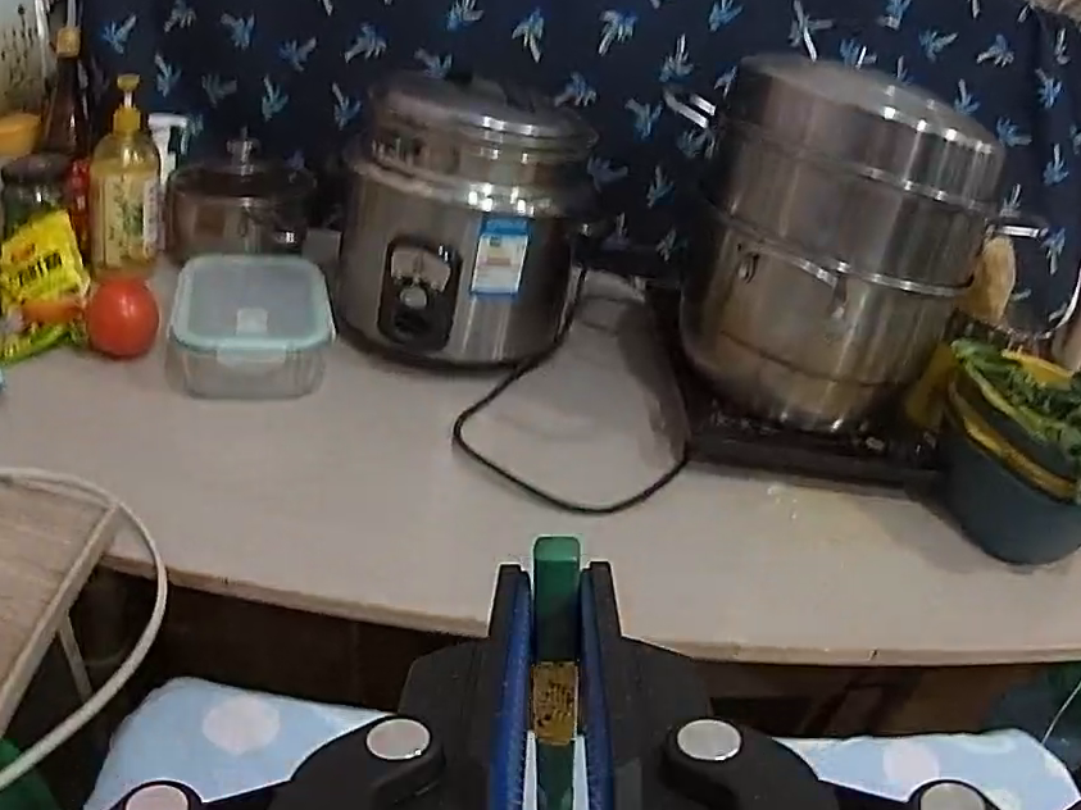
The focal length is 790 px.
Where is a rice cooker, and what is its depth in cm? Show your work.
Location: (455, 230)
Opposite edges: (436, 368), (489, 85)
Size in pixels = √((489 − 436)² + (368 − 85)²) = 288 px
True size ≈ 27.4 cm
Distance from the camera = focal length × true size / size in pixels = 790 × 27.4 / 288 = 75.2 cm
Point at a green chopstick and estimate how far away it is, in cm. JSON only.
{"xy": [552, 781], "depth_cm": 11.8}
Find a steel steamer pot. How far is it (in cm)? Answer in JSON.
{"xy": [845, 242], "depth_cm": 62.4}
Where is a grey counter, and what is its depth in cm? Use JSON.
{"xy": [348, 487], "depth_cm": 59.5}
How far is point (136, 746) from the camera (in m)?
0.393
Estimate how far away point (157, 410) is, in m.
0.622
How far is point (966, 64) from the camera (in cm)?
89.1
